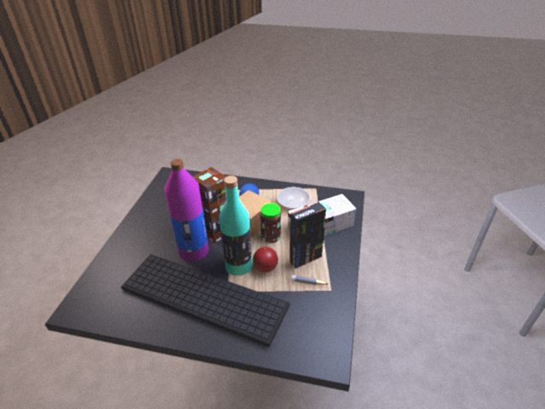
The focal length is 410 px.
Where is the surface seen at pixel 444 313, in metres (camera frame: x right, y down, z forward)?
(0.775, 0.494, 1.858)

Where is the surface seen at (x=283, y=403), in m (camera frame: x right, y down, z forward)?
(0.040, 0.753, 1.558)

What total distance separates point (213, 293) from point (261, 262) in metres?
0.149

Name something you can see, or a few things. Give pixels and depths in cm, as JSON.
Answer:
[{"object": "box", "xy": [306, 234], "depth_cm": 108.9}, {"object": "bottle", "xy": [235, 231], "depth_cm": 102.9}, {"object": "jar", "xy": [270, 222], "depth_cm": 117.1}, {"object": "keyboard", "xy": [209, 298], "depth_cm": 105.6}]

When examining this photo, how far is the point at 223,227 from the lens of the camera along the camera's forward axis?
1032mm

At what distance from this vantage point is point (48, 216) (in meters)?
2.407

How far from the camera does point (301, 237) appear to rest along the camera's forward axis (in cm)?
108.2

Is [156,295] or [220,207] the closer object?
[156,295]

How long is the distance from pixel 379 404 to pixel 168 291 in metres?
0.980

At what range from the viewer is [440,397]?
1568 mm

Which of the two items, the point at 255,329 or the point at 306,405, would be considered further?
the point at 306,405

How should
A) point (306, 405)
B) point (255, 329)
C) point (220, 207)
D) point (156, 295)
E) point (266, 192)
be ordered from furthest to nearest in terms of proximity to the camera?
point (306, 405), point (266, 192), point (220, 207), point (156, 295), point (255, 329)

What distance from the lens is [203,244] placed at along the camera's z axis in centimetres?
116.8

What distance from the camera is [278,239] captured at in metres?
1.224

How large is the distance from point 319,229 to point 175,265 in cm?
41.1

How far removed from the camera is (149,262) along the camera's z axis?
115.4 centimetres

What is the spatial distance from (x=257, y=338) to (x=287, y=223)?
0.425 metres

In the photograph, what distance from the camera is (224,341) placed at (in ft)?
3.217
